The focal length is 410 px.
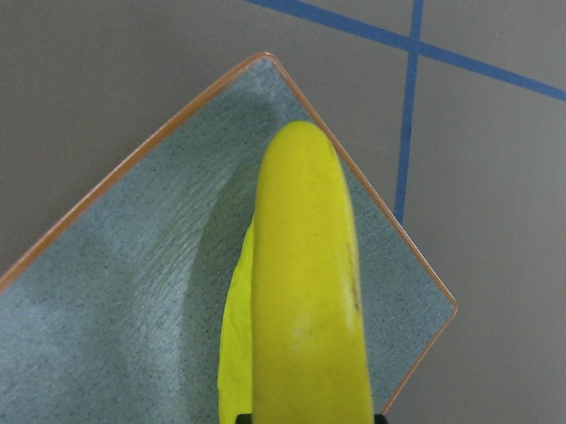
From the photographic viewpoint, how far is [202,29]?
0.777ft

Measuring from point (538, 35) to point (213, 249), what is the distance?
1.243 ft

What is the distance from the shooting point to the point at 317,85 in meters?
0.278

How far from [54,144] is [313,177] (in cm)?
13.6

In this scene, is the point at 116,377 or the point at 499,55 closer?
the point at 116,377

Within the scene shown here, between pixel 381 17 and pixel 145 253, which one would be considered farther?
pixel 381 17

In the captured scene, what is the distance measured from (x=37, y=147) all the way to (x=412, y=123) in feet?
0.840

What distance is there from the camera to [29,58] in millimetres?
198

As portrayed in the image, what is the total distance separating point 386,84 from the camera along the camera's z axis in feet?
1.004

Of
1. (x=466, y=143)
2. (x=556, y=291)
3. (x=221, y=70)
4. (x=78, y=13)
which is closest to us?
(x=78, y=13)

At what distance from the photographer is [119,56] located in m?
0.217

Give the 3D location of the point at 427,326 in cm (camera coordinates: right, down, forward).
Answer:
(9.3, 7.3, 26.5)

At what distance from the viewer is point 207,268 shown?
212 mm

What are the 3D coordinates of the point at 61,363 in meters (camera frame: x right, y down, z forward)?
(-0.094, 0.064, 0.174)

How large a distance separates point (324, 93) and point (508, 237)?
9.76 inches

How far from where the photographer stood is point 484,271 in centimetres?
38.4

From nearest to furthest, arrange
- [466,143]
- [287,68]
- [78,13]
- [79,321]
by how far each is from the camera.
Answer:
[79,321], [78,13], [287,68], [466,143]

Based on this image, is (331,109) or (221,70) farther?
(331,109)

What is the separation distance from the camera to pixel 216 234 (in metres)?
0.209

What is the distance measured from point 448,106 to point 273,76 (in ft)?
0.682

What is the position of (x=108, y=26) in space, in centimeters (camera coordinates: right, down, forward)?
(-9.1, -9.8, 21.4)

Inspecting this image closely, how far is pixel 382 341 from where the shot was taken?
256mm
